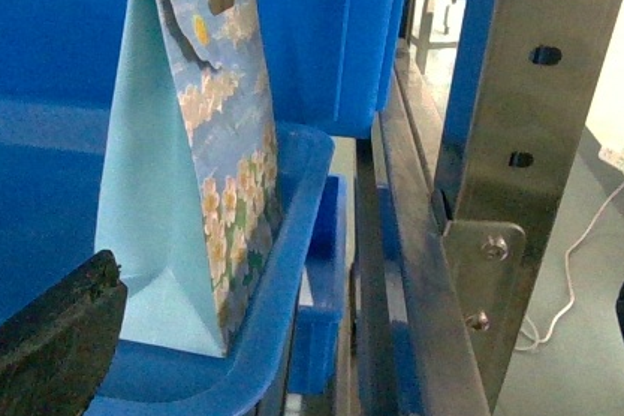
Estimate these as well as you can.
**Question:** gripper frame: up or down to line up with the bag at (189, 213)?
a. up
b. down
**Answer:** b. down

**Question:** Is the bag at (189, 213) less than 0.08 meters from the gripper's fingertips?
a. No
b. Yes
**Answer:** a. No

